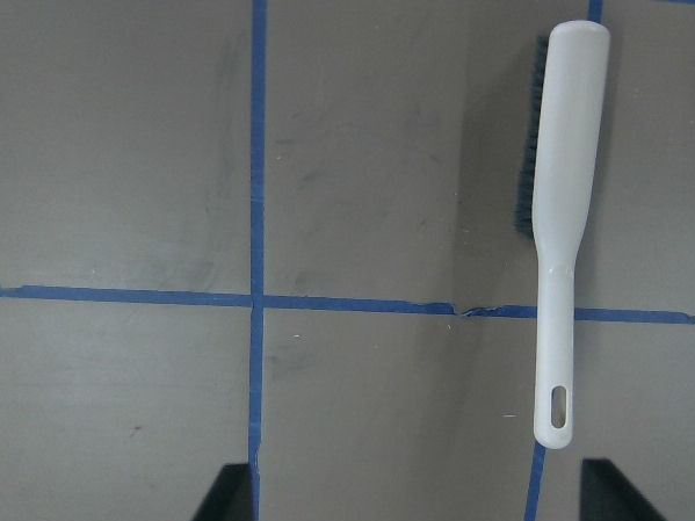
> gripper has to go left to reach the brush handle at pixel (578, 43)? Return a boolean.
false
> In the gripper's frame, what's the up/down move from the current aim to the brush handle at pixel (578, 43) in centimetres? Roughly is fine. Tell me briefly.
Estimate: 19 centimeters up.
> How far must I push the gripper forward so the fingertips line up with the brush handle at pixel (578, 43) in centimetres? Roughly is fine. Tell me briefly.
Around 19 centimeters to go.
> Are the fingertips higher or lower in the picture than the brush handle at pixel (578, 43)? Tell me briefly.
The fingertips are lower in the picture.
